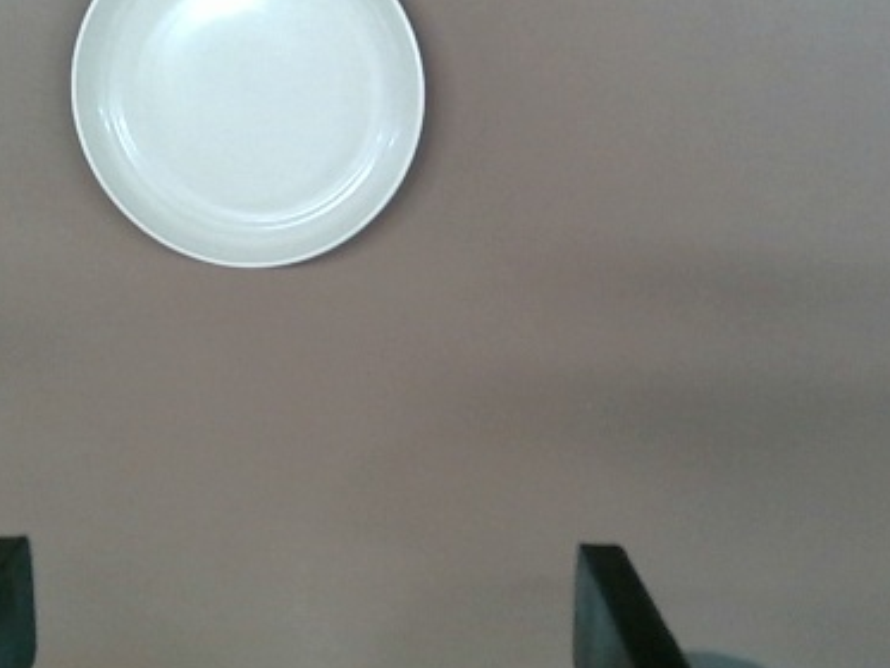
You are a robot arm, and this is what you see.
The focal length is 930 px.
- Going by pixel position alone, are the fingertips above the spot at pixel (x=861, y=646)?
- Yes.
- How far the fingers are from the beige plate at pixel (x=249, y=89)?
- From the fingertips, the distance to the beige plate comes to 40.5 centimetres.
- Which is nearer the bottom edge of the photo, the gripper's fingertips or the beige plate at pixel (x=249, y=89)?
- The gripper's fingertips are nearer the bottom of the photo than the beige plate at pixel (x=249, y=89).
